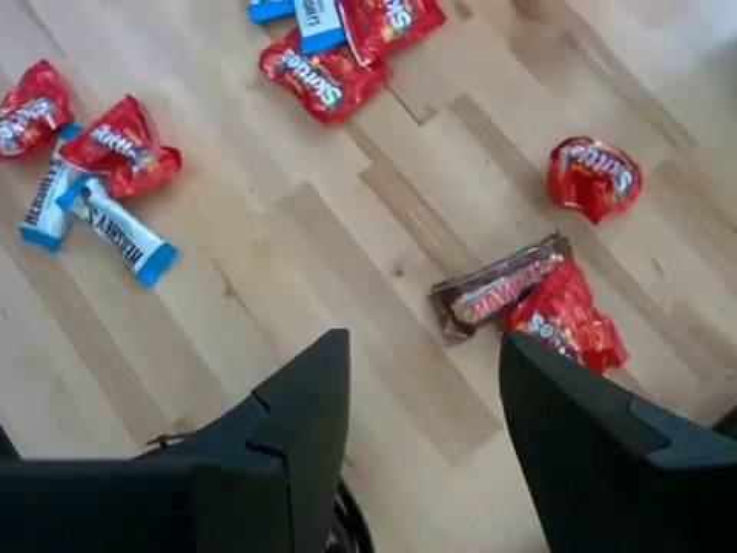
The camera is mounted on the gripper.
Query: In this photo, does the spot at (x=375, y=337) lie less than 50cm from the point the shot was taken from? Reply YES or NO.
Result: YES
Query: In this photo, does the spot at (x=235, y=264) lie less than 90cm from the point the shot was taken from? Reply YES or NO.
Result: YES
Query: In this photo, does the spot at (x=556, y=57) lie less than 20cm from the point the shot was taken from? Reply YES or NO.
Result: NO
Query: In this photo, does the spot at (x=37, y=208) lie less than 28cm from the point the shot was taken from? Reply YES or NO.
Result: NO
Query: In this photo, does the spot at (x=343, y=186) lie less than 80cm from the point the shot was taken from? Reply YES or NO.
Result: YES
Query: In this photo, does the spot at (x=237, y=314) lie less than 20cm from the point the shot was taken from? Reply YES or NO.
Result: NO
